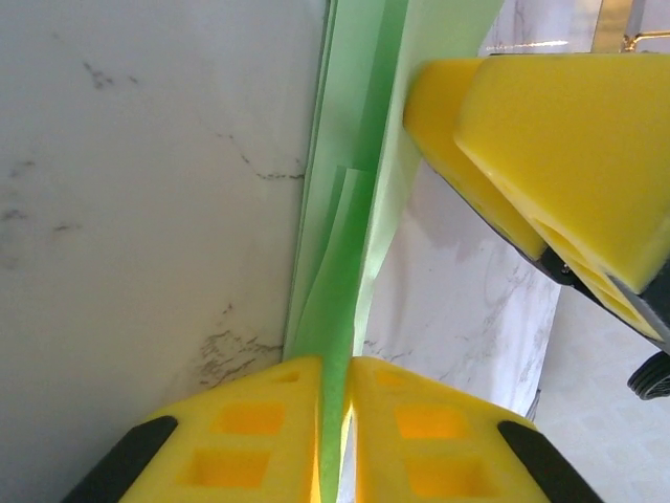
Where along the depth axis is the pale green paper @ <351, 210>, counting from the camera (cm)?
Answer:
9.2
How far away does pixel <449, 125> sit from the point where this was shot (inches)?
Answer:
3.6
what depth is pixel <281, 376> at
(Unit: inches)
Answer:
3.1
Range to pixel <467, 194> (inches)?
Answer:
4.2
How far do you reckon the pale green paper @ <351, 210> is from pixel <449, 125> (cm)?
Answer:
2.9
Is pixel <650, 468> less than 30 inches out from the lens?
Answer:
Yes
